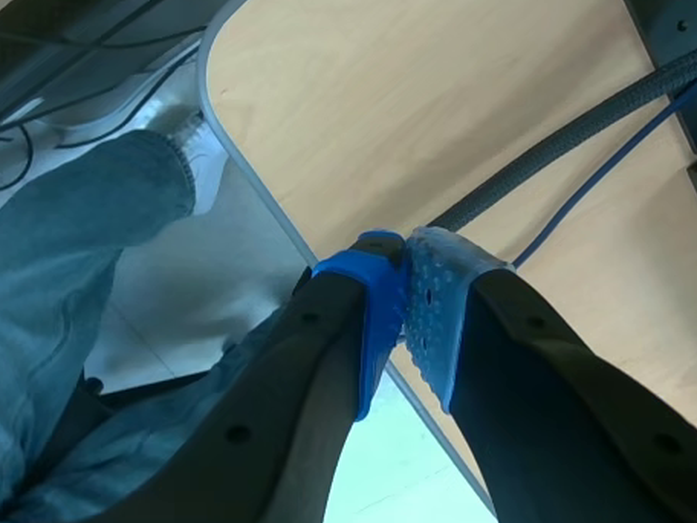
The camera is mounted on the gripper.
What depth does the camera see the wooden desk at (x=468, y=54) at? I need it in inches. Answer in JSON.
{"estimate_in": 13.7}

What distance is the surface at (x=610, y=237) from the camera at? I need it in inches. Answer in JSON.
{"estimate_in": 15.4}

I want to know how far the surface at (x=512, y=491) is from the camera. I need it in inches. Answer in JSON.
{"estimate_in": 3.6}

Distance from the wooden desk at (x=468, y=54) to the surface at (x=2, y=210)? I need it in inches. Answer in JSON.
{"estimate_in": 26.7}

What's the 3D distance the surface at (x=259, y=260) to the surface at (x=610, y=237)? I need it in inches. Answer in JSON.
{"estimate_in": 35.4}

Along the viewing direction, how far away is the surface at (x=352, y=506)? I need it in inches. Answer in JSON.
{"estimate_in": 57.8}

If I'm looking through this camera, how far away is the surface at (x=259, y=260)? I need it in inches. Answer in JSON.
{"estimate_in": 48.0}

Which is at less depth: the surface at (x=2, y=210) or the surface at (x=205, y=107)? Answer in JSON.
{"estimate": "surface at (x=205, y=107)"}

